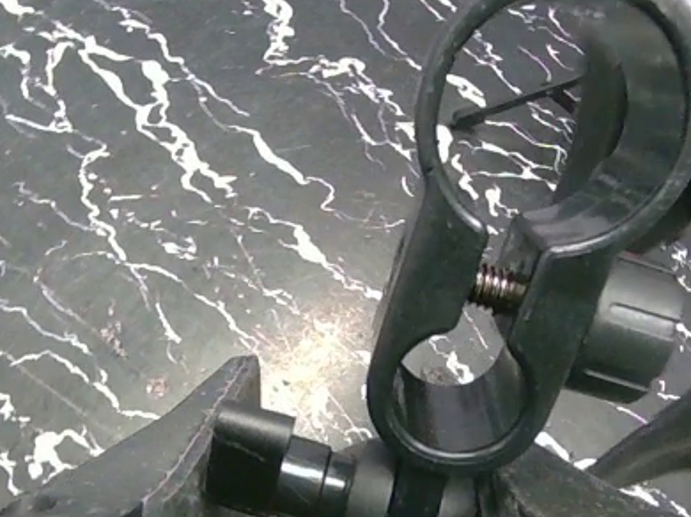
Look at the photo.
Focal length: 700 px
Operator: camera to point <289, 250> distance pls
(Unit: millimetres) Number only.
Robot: 444
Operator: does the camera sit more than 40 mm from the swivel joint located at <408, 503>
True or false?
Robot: true
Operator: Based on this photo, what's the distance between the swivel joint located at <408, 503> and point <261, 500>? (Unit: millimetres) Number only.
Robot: 22
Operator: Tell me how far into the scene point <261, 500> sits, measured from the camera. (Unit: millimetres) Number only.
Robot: 99
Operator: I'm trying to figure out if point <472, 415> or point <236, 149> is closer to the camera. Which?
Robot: point <472, 415>
